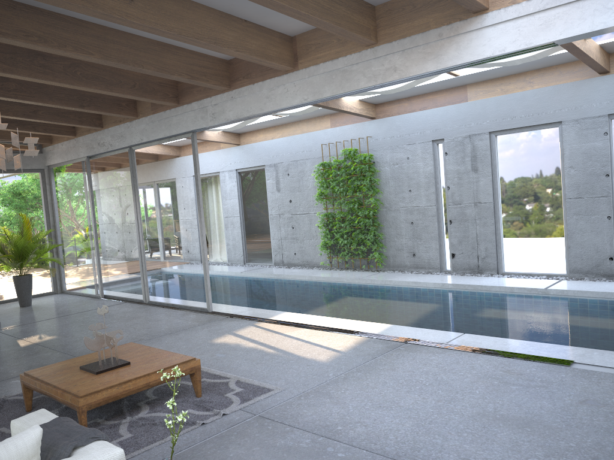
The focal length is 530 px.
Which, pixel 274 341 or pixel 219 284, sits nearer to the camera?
pixel 274 341

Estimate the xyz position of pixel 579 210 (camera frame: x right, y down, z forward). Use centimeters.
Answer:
(424, -30, 828)

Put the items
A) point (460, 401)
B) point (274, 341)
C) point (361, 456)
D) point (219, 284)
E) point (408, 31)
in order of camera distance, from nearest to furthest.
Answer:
point (361, 456) → point (460, 401) → point (408, 31) → point (274, 341) → point (219, 284)

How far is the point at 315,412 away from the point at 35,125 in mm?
8161

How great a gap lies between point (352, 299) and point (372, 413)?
183 inches

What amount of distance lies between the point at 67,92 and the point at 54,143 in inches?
136

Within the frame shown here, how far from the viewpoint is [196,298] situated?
27.3ft

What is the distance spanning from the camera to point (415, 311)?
735 cm

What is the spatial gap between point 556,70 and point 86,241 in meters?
8.96

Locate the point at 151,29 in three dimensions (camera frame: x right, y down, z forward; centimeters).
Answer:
(-144, -185, 491)

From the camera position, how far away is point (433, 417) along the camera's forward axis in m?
3.76

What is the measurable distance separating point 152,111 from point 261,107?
246cm

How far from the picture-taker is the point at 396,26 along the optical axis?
528cm

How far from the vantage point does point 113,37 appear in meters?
5.83

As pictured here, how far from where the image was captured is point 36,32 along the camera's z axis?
523 cm

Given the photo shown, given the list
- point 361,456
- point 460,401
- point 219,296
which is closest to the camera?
point 361,456

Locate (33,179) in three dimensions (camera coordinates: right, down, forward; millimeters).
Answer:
(-5734, -1064, 11163)

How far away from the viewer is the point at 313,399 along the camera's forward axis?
4.27 m

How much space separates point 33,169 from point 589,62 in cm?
1040

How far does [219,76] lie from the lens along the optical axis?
6.90 metres

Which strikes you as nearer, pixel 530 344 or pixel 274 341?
pixel 530 344

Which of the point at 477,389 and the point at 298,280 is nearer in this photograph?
the point at 477,389

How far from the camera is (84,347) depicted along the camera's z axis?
21.5ft
